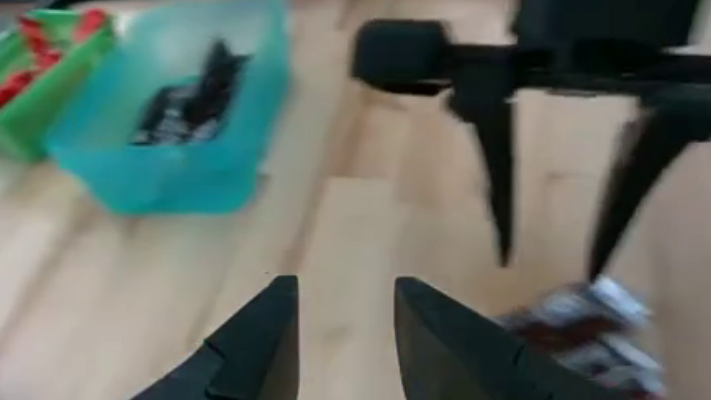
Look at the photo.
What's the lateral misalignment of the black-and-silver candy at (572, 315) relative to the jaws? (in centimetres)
11.7 cm to the right
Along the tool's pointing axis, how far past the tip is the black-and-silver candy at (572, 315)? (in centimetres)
11.9 cm
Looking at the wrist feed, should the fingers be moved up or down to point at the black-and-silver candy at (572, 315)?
down
